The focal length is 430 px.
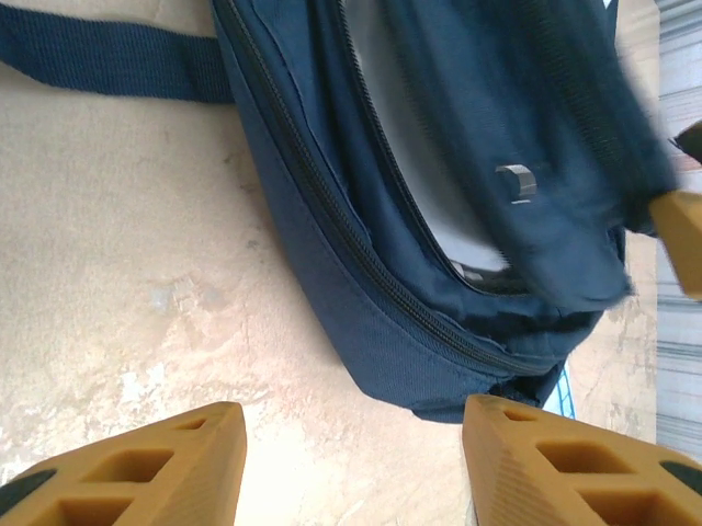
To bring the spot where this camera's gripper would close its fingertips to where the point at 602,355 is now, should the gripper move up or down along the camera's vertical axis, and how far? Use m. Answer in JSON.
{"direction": "down", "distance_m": 0.068}

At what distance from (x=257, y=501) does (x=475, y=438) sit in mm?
133

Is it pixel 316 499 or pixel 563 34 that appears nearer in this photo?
pixel 563 34

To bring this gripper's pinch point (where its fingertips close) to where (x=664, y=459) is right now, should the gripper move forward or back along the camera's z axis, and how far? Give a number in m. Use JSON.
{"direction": "back", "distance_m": 0.030}

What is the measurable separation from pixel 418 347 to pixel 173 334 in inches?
3.61

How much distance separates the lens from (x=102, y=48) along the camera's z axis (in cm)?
14.2

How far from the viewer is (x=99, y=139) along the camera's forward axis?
0.465ft

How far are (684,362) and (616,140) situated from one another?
0.707m

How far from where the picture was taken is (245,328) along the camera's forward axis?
178 millimetres

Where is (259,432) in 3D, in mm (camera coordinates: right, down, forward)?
(-38, 72, 183)

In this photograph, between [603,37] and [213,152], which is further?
[213,152]

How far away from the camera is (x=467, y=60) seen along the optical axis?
13.9cm

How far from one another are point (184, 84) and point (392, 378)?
14.2 centimetres

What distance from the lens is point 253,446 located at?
181mm

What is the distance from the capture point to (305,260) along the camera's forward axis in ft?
0.529

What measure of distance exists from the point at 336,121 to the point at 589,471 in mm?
122

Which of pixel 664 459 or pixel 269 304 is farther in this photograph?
pixel 269 304

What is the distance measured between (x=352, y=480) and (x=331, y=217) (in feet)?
0.486

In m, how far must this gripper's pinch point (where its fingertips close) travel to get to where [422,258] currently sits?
0.079

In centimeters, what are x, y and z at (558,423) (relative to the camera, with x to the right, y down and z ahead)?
(3.7, 2.8, 7.5)

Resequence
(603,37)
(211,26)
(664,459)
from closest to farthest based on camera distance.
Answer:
1. (664,459)
2. (603,37)
3. (211,26)

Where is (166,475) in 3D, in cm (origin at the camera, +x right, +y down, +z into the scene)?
(-2.7, 3.1, 6.3)

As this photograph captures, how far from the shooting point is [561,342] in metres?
0.200

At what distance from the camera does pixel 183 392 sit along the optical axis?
0.528 feet

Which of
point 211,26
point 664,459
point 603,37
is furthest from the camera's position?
point 211,26

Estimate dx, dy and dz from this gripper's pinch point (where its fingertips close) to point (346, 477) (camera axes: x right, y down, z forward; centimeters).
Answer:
(-0.3, 7.3, 12.2)

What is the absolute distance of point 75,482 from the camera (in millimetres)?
61
